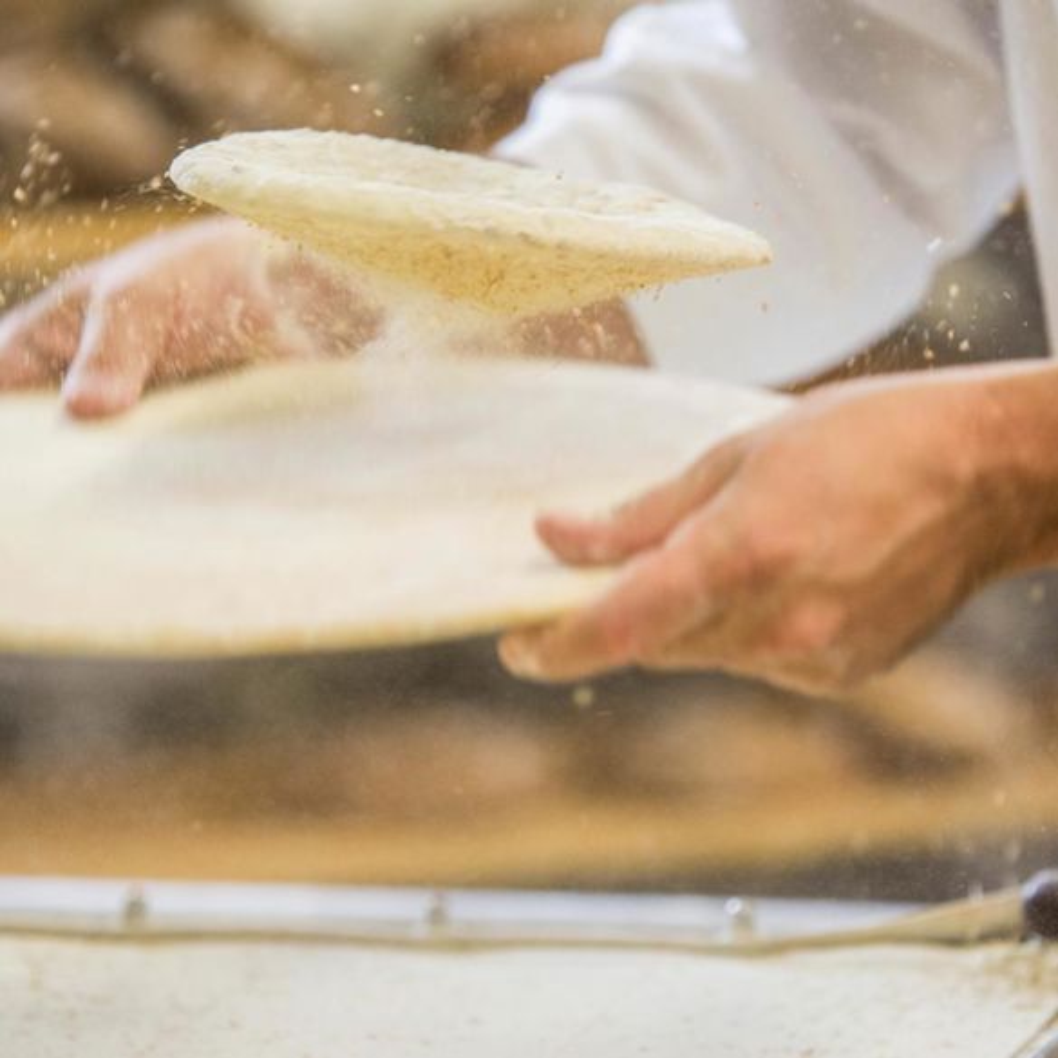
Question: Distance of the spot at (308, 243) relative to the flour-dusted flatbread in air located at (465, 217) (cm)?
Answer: 6.6 cm

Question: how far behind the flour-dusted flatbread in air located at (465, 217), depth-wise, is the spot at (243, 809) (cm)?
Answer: 18.3 cm

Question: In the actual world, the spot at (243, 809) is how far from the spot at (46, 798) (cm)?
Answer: 8.7 cm

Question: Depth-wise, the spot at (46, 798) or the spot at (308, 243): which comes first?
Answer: The spot at (308, 243)

